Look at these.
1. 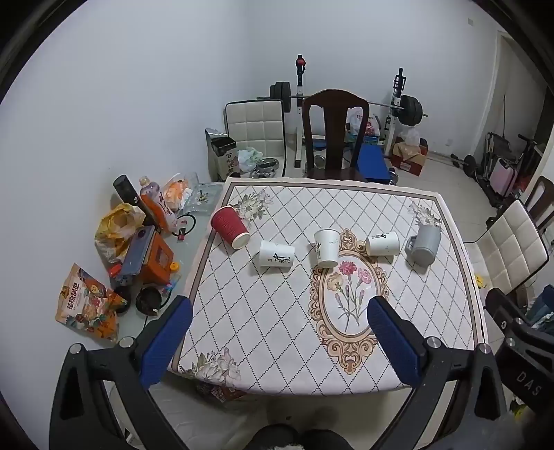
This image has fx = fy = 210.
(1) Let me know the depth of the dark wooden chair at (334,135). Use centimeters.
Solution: 119.9 centimetres
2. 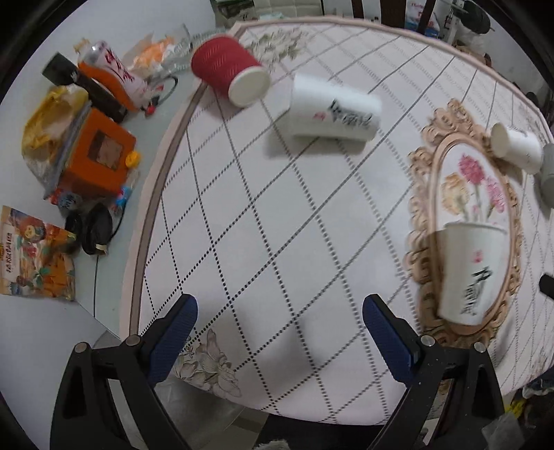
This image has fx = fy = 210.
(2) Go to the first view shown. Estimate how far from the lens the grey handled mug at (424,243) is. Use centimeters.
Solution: 49.8 centimetres
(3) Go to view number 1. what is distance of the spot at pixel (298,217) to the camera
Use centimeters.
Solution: 68.1 centimetres
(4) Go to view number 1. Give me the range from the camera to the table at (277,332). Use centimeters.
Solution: 46.6 centimetres
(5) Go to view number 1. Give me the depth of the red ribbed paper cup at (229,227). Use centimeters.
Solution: 58.8 centimetres
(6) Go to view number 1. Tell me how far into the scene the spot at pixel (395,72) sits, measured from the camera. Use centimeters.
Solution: 148.5 centimetres
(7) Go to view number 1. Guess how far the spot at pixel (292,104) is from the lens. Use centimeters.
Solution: 197.3 centimetres
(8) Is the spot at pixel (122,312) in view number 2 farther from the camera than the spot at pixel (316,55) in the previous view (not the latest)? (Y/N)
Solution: N
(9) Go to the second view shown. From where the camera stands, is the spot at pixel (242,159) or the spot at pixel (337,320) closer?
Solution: The spot at pixel (337,320)
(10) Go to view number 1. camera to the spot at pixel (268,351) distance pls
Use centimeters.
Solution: 43.9 centimetres
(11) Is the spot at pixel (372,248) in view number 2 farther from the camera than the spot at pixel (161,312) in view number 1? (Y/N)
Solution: N
